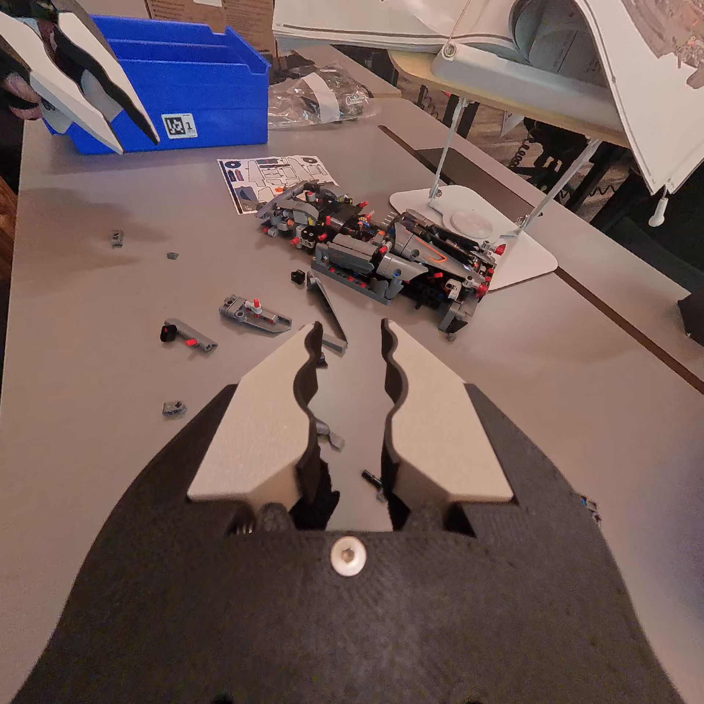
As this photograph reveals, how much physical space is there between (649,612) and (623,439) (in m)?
0.128

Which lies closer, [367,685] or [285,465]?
[367,685]

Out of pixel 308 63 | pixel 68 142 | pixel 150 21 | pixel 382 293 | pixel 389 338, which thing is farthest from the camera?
pixel 308 63

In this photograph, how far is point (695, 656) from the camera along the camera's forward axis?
18.4 centimetres

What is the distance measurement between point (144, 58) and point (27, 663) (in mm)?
758

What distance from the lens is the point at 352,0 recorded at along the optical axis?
29.2cm

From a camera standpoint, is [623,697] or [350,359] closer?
[623,697]

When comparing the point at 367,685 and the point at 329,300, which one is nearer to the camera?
the point at 367,685

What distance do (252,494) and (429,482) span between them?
0.126ft

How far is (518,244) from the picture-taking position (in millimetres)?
425

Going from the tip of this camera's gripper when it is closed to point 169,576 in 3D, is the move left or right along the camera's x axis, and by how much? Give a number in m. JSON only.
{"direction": "left", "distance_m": 0.029}

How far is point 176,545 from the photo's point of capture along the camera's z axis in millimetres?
54

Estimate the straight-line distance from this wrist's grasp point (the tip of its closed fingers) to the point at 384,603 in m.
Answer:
0.120

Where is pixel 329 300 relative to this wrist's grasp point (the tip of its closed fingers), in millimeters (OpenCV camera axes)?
(-24, -40, 165)

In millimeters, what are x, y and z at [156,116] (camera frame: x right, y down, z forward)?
(-272, -328, 412)

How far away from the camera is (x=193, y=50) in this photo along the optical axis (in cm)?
51.2

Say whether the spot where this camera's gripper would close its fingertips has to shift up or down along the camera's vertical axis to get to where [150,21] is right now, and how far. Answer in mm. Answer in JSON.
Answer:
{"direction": "up", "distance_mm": 514}

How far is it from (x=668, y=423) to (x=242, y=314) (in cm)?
42.1

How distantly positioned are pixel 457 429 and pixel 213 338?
9.84 inches

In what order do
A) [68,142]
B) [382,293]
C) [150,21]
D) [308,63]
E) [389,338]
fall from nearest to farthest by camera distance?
[389,338] → [382,293] → [68,142] → [150,21] → [308,63]

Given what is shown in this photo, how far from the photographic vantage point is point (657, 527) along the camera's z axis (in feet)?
0.744

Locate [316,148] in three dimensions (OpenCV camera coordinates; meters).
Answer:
(-0.063, -0.360, 0.522)

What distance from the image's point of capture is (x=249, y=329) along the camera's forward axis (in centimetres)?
28.3

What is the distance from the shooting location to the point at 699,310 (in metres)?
0.362

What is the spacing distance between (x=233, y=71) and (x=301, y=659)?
1.920ft

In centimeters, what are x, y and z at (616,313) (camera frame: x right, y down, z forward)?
(33.2, -4.8, 37.0)

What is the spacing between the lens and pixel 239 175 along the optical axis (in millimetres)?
438
